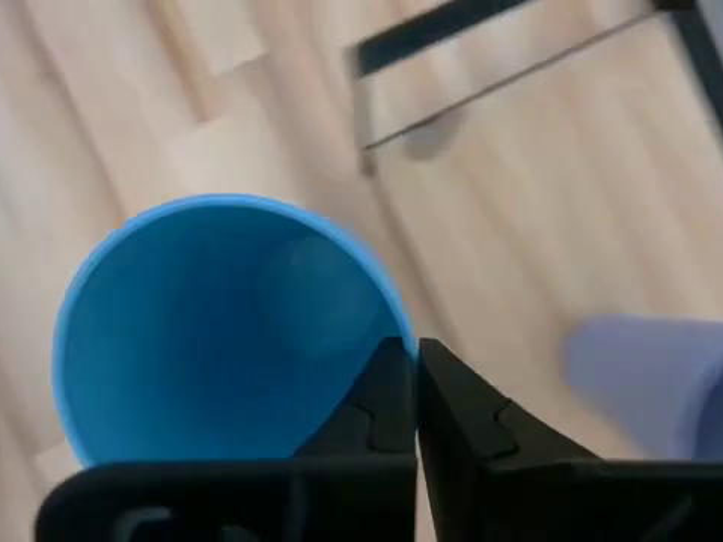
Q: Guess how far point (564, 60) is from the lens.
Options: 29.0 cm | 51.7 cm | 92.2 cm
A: 29.0 cm
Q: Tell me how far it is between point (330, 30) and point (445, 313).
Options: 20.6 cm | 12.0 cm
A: 20.6 cm
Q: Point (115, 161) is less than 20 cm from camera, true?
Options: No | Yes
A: No
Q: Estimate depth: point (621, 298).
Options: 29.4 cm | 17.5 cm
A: 29.4 cm
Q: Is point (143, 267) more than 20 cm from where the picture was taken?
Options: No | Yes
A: No
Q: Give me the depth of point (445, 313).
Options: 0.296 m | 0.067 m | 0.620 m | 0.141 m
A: 0.296 m
